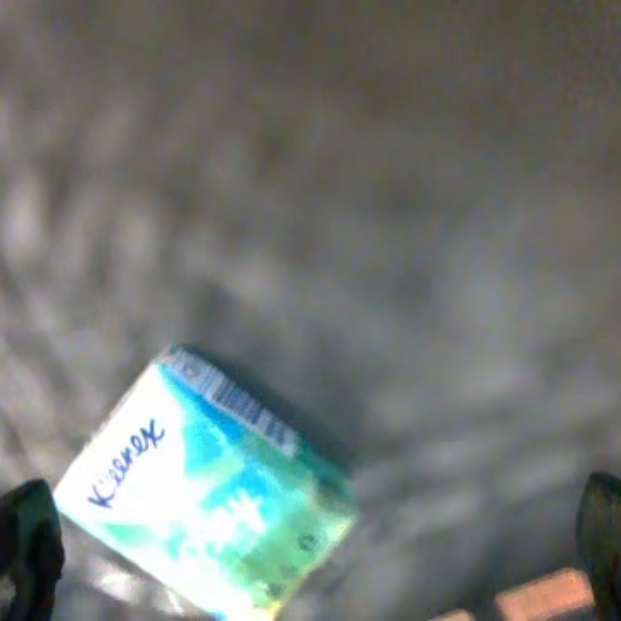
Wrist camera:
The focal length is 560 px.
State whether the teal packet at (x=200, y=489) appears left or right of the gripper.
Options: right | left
left
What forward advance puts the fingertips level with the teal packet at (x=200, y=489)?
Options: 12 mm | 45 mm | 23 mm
45 mm
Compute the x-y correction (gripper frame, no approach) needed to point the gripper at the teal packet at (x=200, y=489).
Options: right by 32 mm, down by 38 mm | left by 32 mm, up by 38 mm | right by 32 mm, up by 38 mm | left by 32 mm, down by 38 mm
left by 32 mm, down by 38 mm
